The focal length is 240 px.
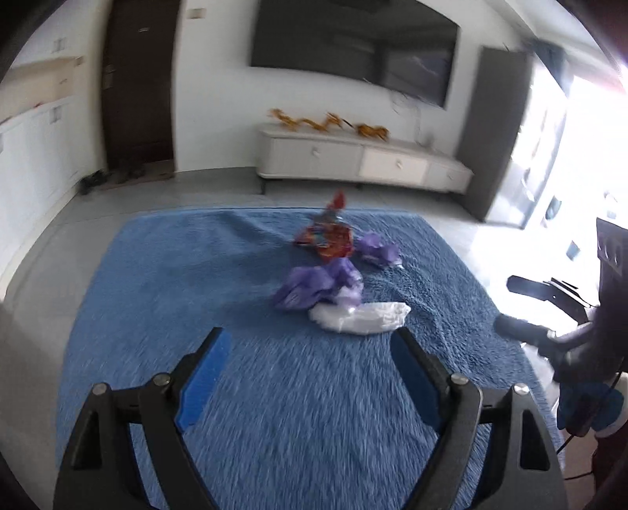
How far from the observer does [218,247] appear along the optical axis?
310 mm

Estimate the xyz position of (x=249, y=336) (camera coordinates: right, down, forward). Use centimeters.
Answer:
(-5.9, 7.0, 22.3)

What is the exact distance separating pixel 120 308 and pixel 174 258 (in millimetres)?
101

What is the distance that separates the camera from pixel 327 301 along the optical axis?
24.3 centimetres

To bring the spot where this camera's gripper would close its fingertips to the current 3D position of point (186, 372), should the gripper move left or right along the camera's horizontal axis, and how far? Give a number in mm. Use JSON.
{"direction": "left", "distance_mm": 46}

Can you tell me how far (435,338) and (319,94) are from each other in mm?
1607

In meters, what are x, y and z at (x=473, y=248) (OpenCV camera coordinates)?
(1.118, -0.112, 1.386)

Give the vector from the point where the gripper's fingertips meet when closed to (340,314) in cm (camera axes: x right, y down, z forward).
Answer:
(3.0, 1.5, 10.6)

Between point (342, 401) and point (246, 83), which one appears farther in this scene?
point (246, 83)

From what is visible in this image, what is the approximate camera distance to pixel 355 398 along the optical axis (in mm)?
190

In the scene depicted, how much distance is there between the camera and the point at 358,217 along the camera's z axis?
425 millimetres

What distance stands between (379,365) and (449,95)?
7.501 ft

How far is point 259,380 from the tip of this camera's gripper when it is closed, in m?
0.101

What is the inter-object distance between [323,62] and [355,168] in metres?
0.768

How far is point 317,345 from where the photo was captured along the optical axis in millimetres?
226

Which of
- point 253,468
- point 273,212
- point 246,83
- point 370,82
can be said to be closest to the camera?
point 253,468

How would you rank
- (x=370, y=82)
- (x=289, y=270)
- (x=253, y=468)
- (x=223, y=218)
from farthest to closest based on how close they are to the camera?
(x=370, y=82), (x=223, y=218), (x=289, y=270), (x=253, y=468)

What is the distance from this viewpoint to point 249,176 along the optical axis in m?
1.559

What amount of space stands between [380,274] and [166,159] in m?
2.281

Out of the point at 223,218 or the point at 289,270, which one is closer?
the point at 289,270

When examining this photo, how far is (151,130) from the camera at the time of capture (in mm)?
1567

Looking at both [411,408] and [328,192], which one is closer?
[411,408]

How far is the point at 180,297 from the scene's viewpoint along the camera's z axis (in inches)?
9.46

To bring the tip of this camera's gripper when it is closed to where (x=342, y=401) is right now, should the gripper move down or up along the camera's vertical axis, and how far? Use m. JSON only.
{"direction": "down", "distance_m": 0.086}

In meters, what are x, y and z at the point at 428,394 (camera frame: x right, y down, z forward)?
(0.042, 0.046, 0.069)

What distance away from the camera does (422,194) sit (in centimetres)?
191.9

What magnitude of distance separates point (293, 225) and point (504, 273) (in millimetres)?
1587
